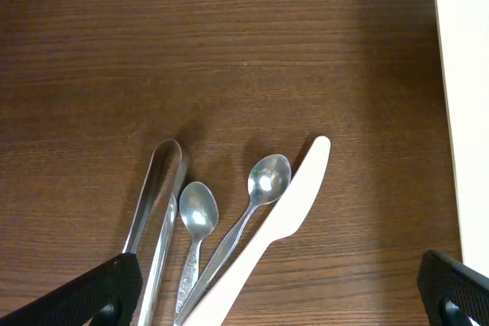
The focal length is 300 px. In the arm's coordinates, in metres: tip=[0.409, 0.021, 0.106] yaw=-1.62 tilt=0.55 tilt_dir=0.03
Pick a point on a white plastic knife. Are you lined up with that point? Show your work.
White plastic knife: pixel (290, 204)
Going straight down, the gripper lands at: (287, 226)
Error right in the picture: about 0.002 m
Error up in the picture: about 0.016 m
Picture right, in the arm's axes = (cos(yaw), sin(yaw)) = (cos(-1.62), sin(-1.62)) = (-0.049, -0.999)
Picture up, in the arm's axes = (-sin(yaw), cos(yaw)) = (0.999, -0.049)
Move = error right * picture right + error up * picture up = 0.002 * (-0.049, -0.999) + 0.016 * (0.999, -0.049) = (0.016, -0.003) m
Goal = tip + move = (0.409, 0.021) + (0.016, -0.003) = (0.425, 0.018) m
Distance to move = sqrt(0.016^2 + (-0.003)^2) = 0.016 m
Lined up (within 0.02 m)? 0.016 < 0.02, so yes
